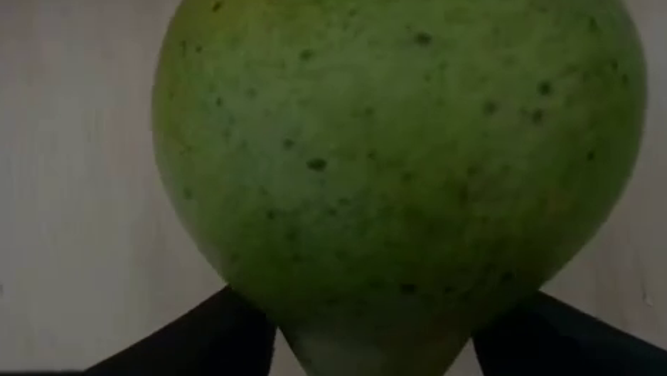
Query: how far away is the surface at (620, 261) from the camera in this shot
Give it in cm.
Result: roughly 12.6 centimeters
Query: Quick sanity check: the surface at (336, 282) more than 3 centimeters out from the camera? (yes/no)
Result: yes
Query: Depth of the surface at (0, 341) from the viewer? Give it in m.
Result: roughly 0.136 meters
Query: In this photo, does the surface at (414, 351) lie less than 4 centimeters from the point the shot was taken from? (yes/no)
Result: no
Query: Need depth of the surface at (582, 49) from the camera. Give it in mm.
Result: roughly 56 millimeters
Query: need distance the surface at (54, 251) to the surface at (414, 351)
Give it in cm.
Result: roughly 11.5 centimeters
